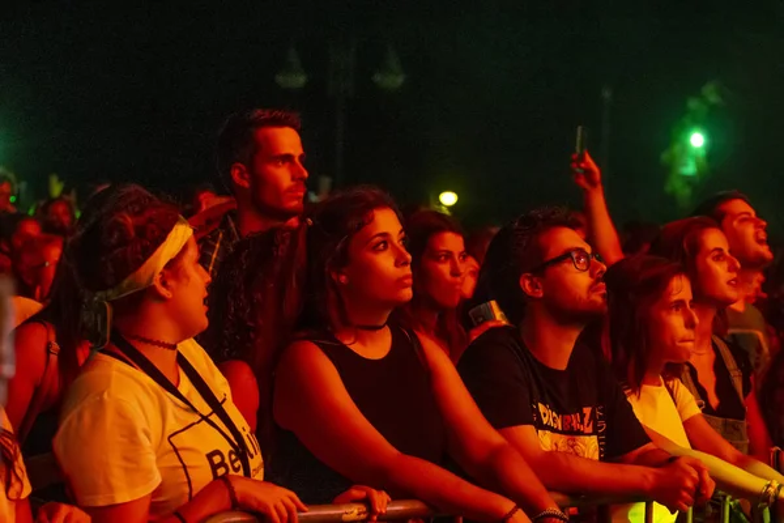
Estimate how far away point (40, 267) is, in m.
11.13
